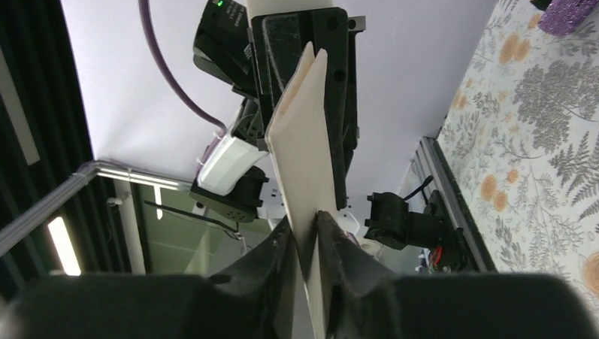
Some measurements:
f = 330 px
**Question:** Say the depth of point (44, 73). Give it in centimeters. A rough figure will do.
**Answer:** 216 cm, roughly.

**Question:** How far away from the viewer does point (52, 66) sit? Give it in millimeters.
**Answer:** The camera is 2151 mm from point (52, 66).

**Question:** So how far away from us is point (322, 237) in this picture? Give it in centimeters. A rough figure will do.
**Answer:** Close to 11 cm.

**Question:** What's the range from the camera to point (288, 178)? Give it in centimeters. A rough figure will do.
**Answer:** About 11 cm.

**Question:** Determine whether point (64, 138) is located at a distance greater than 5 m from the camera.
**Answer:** nope

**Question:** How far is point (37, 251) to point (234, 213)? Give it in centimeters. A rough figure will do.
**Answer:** Just about 256 cm.

